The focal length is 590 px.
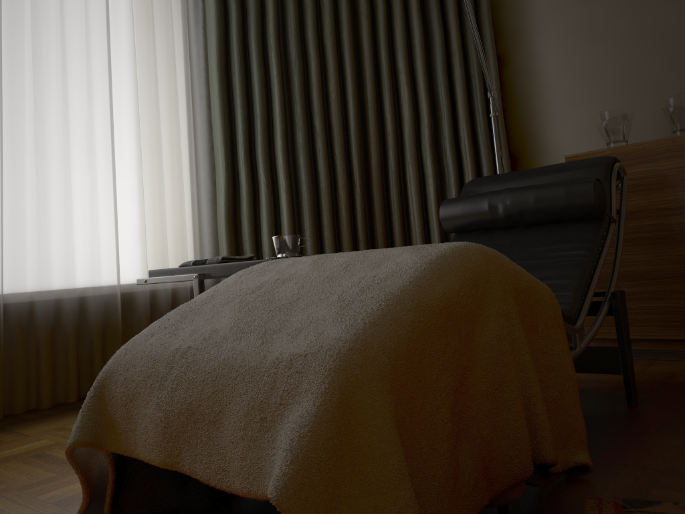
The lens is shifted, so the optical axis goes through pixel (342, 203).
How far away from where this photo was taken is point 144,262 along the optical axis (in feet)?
8.54

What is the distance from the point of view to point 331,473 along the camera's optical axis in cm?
74

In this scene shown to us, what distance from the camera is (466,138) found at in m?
3.06

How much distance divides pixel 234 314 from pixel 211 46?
7.22ft

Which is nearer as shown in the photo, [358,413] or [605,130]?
[358,413]

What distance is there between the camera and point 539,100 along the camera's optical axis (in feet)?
10.5

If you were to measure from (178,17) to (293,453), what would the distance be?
2.68m

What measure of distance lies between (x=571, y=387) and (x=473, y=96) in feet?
6.80

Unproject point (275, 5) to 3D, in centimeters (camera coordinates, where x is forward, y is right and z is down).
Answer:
(301, -34, -101)

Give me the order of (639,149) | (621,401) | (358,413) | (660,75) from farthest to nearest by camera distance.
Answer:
(660,75)
(639,149)
(621,401)
(358,413)

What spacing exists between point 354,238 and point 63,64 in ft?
5.09

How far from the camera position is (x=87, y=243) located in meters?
2.45

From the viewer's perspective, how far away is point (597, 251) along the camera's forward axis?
1.78 meters

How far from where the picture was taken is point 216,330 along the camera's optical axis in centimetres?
104

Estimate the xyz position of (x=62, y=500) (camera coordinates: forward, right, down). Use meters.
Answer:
(1.35, -0.64, 0.68)

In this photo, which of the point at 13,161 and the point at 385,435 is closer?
the point at 385,435

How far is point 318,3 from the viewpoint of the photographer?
3.14m

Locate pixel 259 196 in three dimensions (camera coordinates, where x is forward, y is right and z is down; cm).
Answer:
(294, -41, -4)

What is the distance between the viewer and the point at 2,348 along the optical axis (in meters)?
2.13

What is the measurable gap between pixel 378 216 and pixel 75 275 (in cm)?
143

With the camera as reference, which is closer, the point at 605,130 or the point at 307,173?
the point at 605,130

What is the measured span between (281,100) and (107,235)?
3.45 ft

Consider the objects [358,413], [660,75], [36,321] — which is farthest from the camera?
[660,75]
